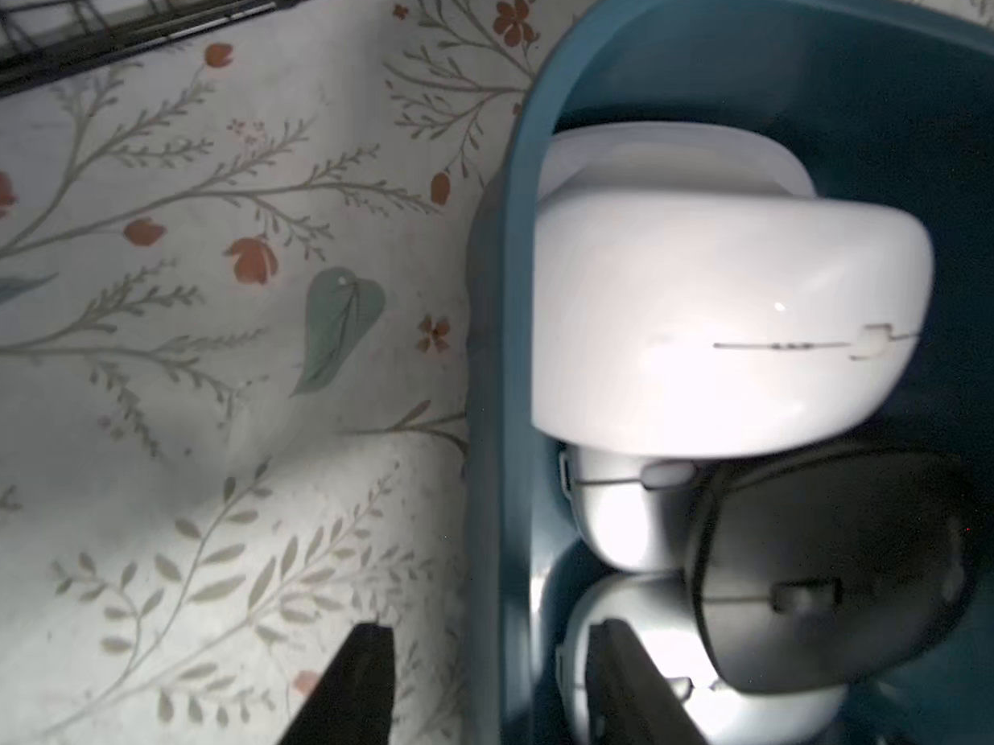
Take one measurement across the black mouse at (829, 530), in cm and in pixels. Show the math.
Physical size ≈ 6.0 cm
Opposite edges: (812, 448), (860, 678)
Size in pixels = √((860 − 812)² + (678 − 448)²) = 235 px
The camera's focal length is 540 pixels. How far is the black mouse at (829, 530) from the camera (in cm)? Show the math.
Distance from the camera = focal length × physical size ÷ size in pixels = 540 × 6.0 ÷ 235 = 13.8 cm
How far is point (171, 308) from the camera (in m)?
0.13
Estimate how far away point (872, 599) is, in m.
0.13
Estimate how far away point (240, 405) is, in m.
0.14
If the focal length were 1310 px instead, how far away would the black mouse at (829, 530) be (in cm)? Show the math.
Distance from the camera = focal length × physical size ÷ size in pixels = 1310 × 6.0 ÷ 235 = 33.4 cm
